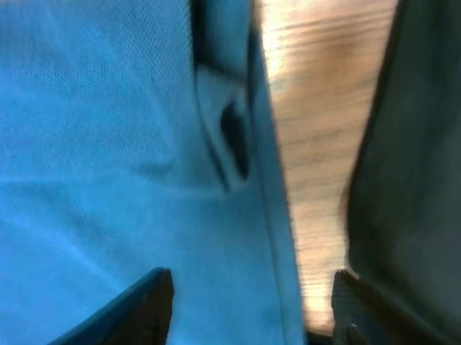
Please indicate whether the gripper jaws are to the right or left of the cloth @ [456, 201] in the image.
Answer:
left
Looking at this wrist camera image, in which direction, left or right, would the navy garment @ [114, 177] have to be shifted to sit in line with the gripper?
Answer:
right
